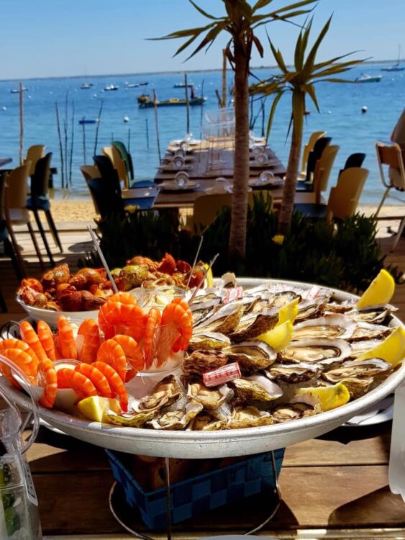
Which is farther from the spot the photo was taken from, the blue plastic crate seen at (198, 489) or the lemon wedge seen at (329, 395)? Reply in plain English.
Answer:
Comparing the blue plastic crate seen at (198, 489) with the lemon wedge seen at (329, 395), the object at greater depth is the blue plastic crate.
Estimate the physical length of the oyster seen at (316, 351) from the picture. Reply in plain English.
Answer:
The length of the oyster seen at (316, 351) is about 92 millimeters.
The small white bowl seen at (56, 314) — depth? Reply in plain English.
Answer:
The distance from the camera to the small white bowl seen at (56, 314) comes out to 1275 millimeters.
